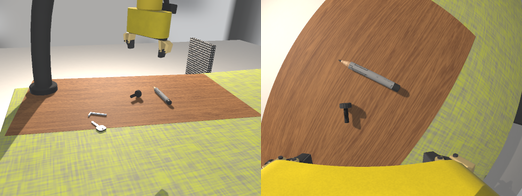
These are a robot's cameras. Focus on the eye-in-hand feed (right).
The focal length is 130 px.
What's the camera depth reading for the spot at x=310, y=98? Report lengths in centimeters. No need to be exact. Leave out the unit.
24
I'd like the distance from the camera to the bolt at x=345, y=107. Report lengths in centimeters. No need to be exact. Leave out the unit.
23
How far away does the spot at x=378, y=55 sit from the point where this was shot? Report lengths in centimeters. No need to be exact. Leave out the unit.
26
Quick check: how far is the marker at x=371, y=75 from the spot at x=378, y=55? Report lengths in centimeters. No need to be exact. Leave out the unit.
5
